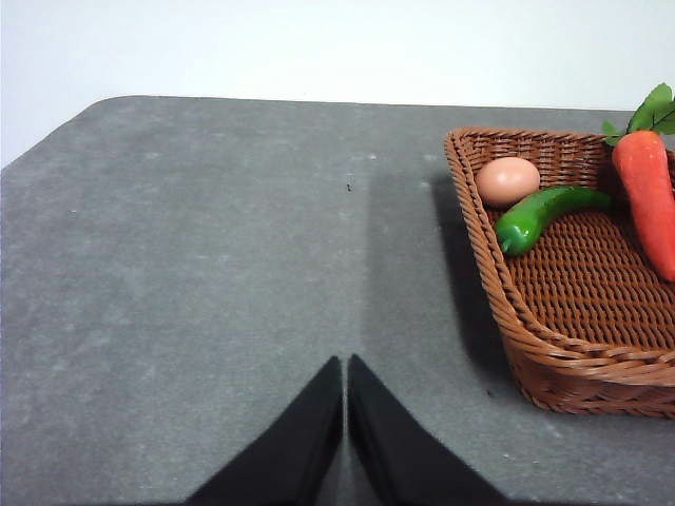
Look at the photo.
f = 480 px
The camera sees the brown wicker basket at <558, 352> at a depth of 20.7 cm.
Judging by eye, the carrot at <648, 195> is 36.8 cm from the camera.
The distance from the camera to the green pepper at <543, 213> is 36.8 cm.
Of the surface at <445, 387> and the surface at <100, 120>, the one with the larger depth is the surface at <100, 120>.
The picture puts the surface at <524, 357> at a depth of 22.1 cm.
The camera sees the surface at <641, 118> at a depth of 41.1 cm.
